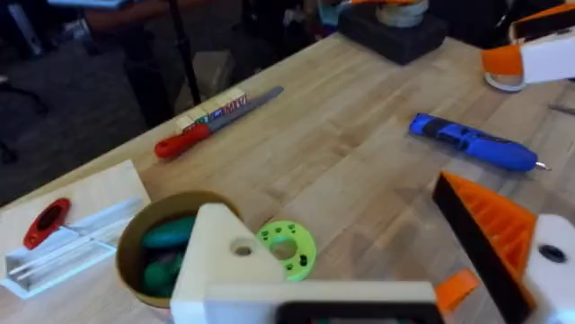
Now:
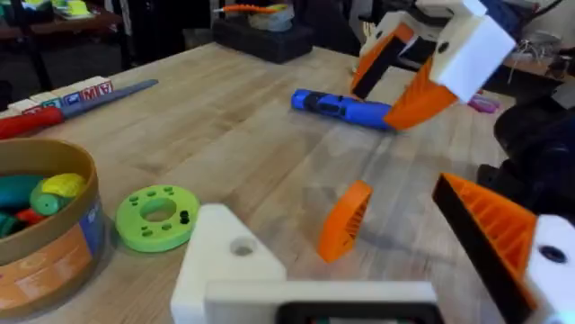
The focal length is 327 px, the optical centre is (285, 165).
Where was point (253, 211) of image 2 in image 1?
[362, 254]
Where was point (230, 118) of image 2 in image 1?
[347, 140]
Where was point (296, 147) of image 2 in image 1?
[409, 184]
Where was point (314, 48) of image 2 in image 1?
[446, 39]
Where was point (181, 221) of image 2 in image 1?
[301, 263]
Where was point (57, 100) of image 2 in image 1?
[206, 116]
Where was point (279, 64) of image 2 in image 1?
[403, 65]
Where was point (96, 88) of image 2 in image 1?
[234, 102]
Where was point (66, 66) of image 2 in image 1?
[195, 17]
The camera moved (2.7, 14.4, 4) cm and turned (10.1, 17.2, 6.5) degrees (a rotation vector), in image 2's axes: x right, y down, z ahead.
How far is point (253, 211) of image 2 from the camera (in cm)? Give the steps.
In image 1: (362, 254)
Lens distortion: small
Without the rotation = (362, 254) rotated by (-10.1, -17.2, -6.5) degrees = (277, 312)
Parallax in y = 312 - 211 = 101 px
Pixels from centre = 312 - 165 = 147 px
Depth = (focal length · move down - pixels from centre · move ahead) / parallax = (327 · 14.4 - 147 · 4) / 101 = (4708.8 - 588) / 101 = 4120.8 / 101 = 40.8 cm
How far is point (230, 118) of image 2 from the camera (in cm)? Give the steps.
In image 1: (347, 140)
Lens distortion: small
Without the rotation = (347, 140) rotated by (-10.1, -17.2, -6.5) degrees = (248, 197)
Parallax in y = 197 - 118 = 79 px
Pixels from centre = 197 - 165 = 32 px
Depth = (focal length · move down - pixels from centre · move ahead) / parallax = (327 · 14.4 - 32 · 4) / 79 = (4708.8 - 128) / 79 = 4580.8 / 79 = 58.0 cm
